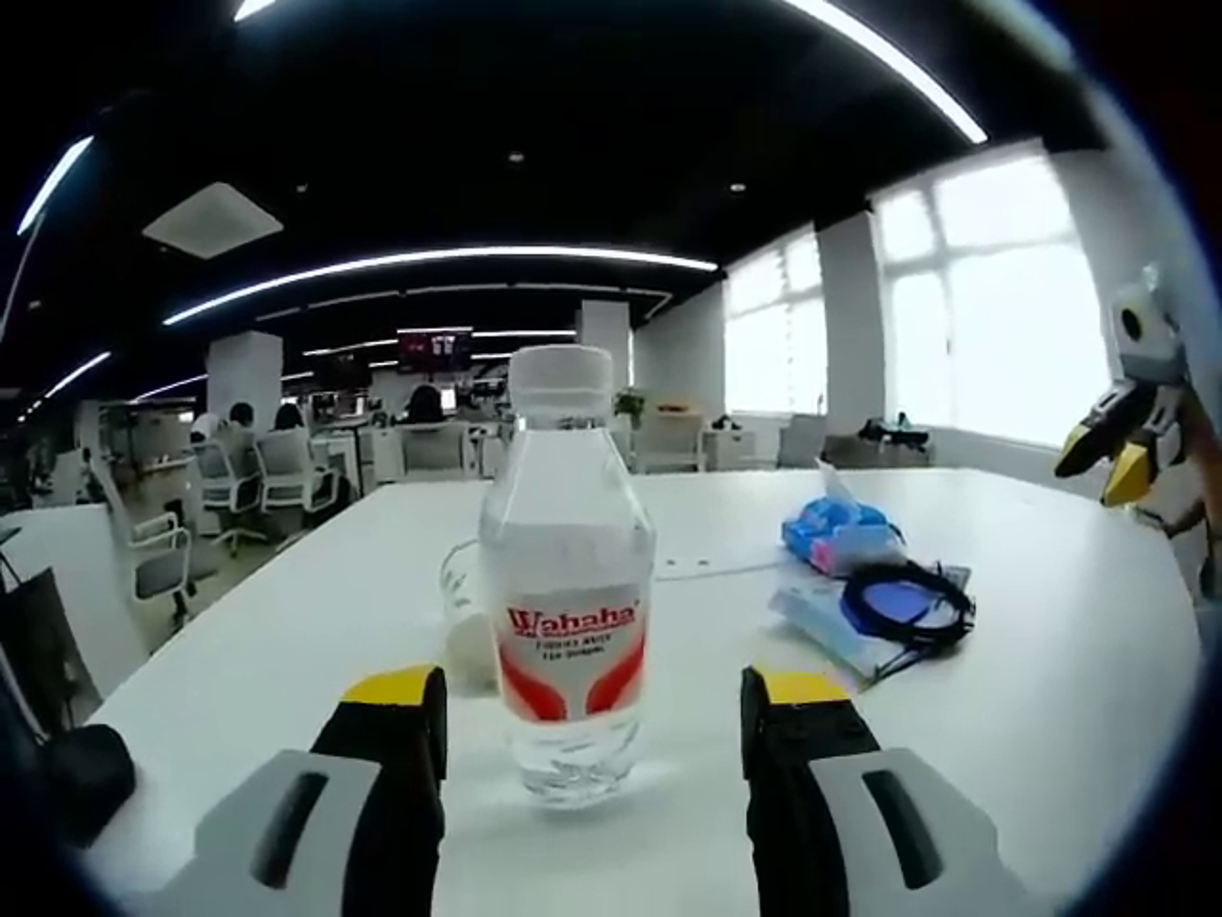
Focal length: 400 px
| the bottle at <566, 533> real width | 48 millimeters. |
